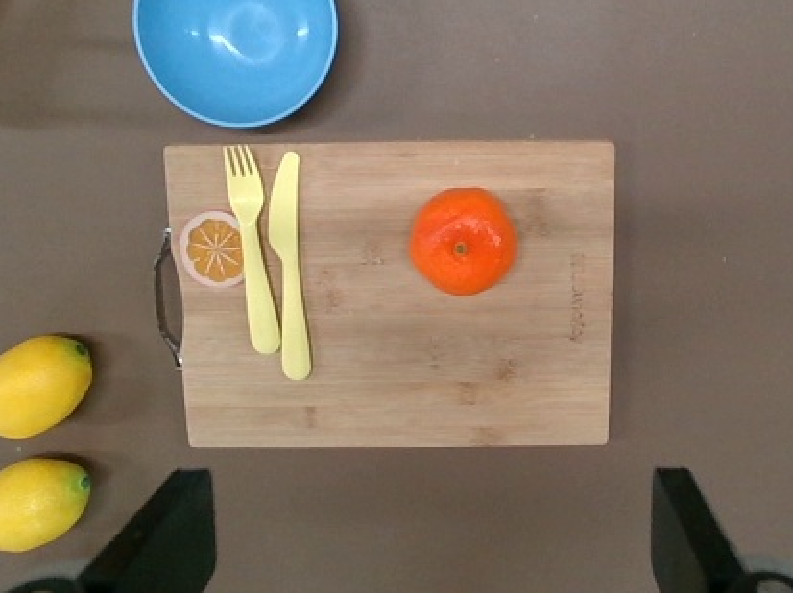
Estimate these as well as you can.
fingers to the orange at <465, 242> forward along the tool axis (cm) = 32.8
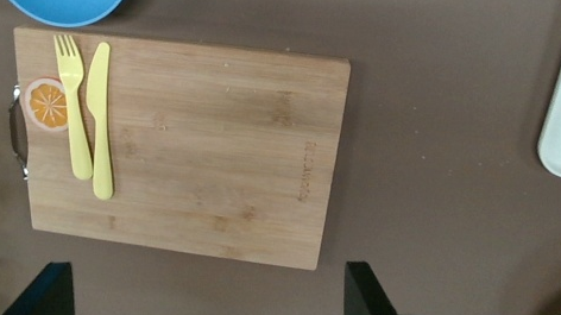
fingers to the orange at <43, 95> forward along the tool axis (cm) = 30.9
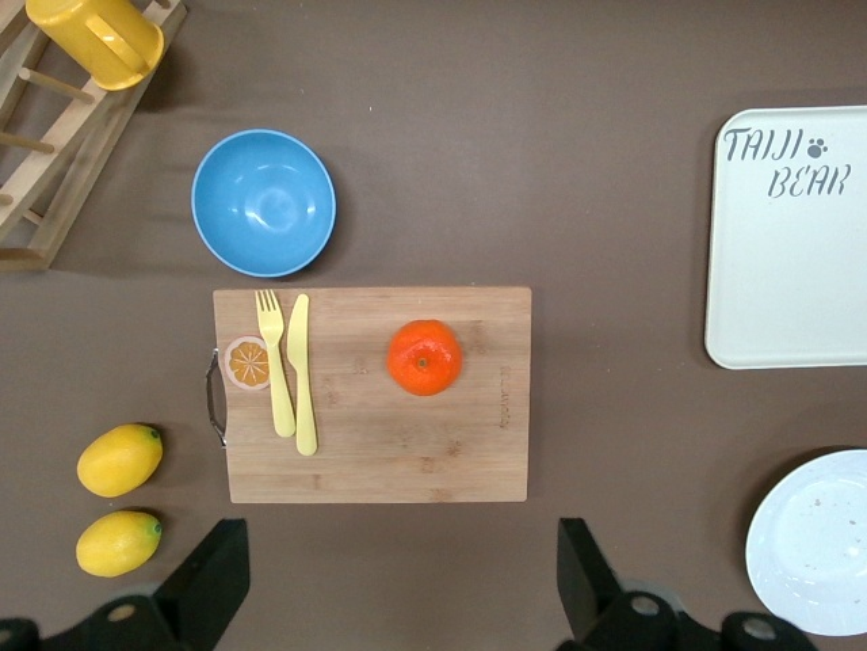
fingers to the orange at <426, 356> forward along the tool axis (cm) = 32.7
